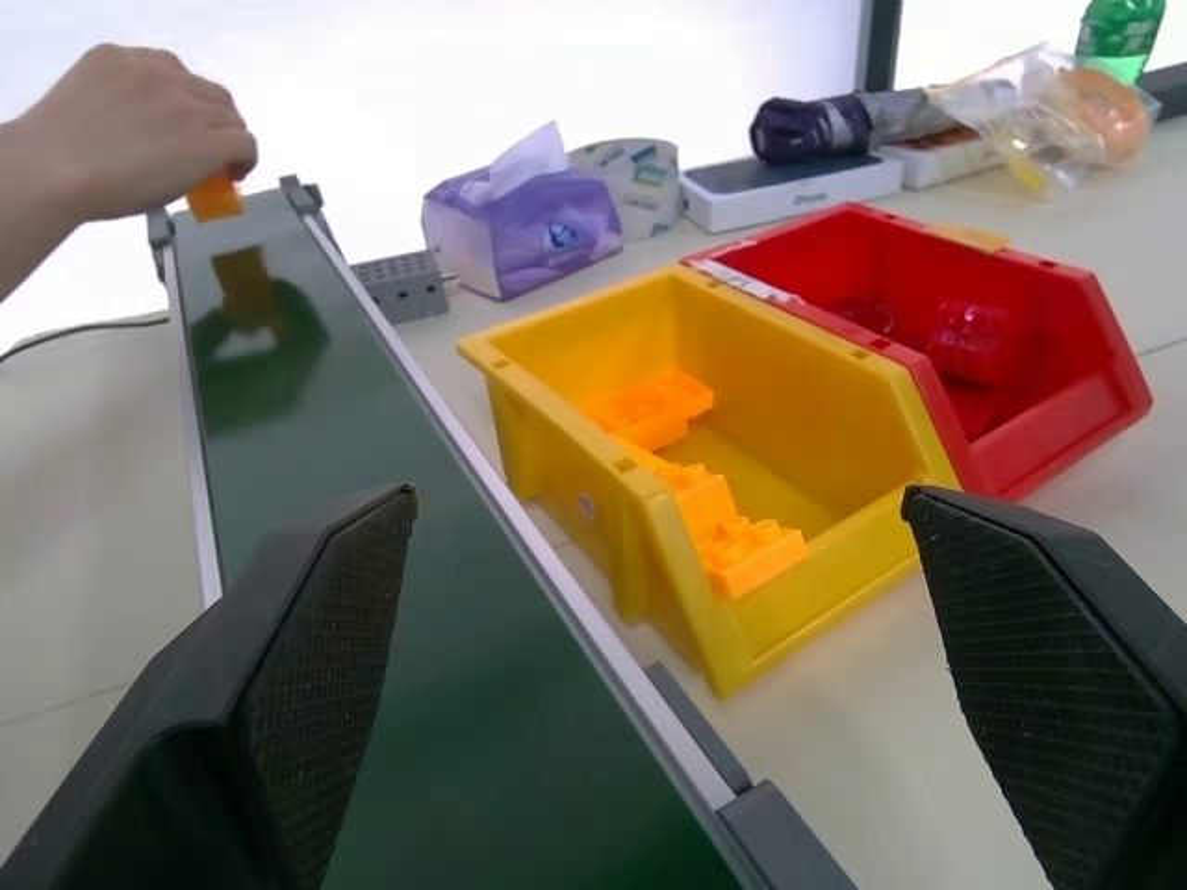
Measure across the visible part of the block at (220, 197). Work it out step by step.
Physical span ≈ 2.9 cm
Endpoints: (190, 203), (239, 194)
Span in pixels = √((239 - 190)² + (203 - 194)²) = 50 px
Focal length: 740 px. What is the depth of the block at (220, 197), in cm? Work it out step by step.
Depth = focal length × physical span / span in pixels = 740 × 2.9 / 50 = 42.9 cm
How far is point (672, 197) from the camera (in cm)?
60.4
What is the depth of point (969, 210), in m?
0.579
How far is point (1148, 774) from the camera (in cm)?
6.1
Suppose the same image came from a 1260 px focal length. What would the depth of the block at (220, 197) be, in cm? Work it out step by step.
Depth = focal length × physical span / span in pixels = 1260 × 2.9 / 50 = 73.1 cm
